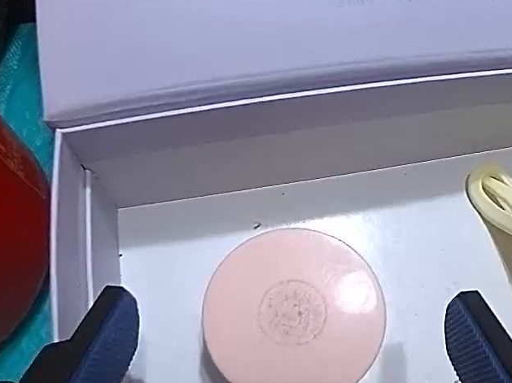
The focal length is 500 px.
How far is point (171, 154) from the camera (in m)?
0.152
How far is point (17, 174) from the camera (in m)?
0.146
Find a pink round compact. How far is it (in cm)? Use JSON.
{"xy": [291, 302], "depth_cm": 12.9}
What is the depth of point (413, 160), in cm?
18.7
